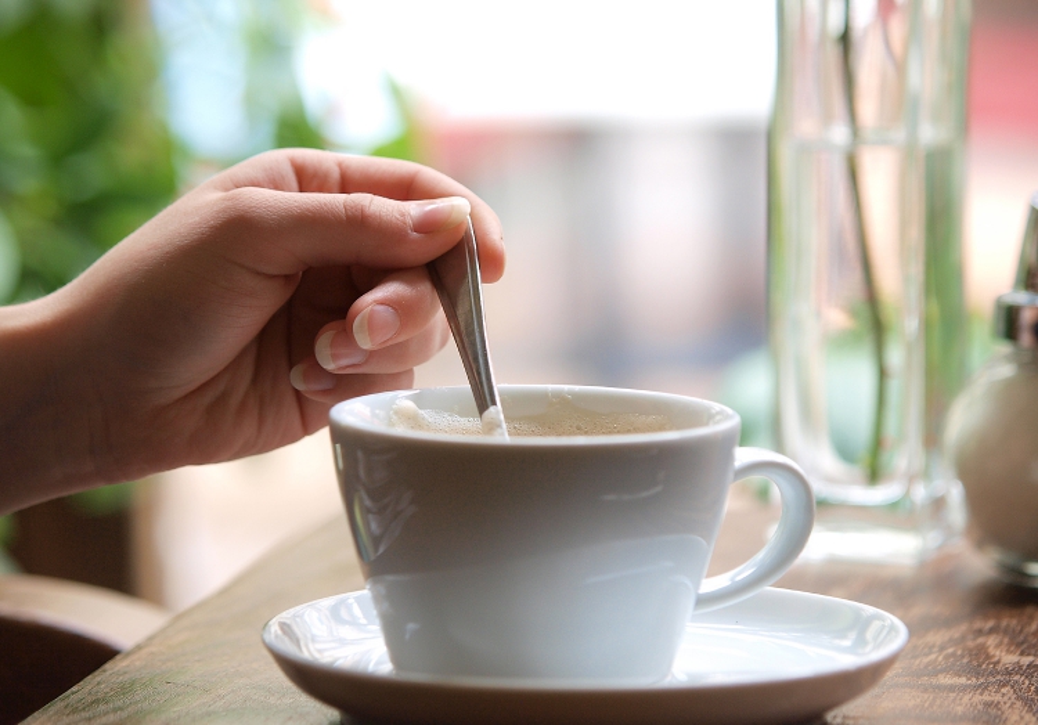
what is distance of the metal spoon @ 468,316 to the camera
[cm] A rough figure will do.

46

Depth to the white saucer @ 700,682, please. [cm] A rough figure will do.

35

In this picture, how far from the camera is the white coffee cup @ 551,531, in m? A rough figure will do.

0.36

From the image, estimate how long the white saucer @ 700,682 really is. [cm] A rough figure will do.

14

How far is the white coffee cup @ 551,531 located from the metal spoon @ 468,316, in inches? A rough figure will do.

5

